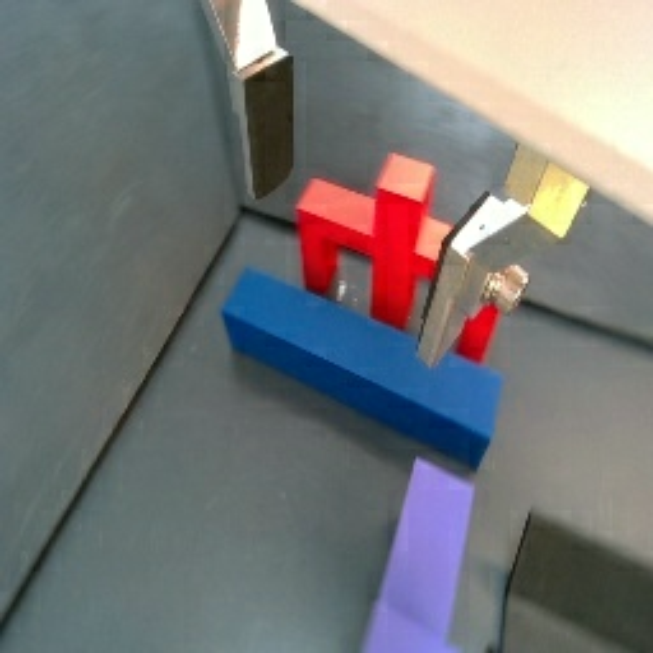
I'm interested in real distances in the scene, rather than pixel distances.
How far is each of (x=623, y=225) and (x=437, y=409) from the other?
188 millimetres

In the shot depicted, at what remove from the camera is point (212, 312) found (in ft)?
1.143

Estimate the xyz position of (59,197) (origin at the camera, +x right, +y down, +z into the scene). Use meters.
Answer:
(-0.188, -0.072, 0.287)

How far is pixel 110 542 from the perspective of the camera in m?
0.261

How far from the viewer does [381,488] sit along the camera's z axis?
269mm

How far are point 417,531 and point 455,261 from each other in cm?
11.2

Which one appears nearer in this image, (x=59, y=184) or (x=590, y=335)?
(x=59, y=184)

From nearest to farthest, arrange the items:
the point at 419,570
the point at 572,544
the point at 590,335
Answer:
the point at 419,570, the point at 572,544, the point at 590,335

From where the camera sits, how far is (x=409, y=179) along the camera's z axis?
259 millimetres

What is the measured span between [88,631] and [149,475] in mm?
75

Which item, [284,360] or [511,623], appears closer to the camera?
[511,623]

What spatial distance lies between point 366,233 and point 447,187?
99mm

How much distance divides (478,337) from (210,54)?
0.324 m

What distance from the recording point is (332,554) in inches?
9.88

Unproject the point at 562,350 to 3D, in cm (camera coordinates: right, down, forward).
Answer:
(19.1, 1.3, 31.1)

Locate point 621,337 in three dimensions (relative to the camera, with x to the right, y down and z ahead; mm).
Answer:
(239, 5, 313)

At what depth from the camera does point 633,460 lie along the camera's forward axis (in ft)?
0.880

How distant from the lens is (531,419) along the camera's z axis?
0.939 ft

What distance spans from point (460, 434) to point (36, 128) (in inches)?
13.10

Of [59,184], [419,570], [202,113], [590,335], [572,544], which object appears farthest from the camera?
[202,113]

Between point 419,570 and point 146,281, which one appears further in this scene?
point 146,281

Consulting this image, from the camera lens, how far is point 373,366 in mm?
271

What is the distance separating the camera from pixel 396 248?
0.281 metres
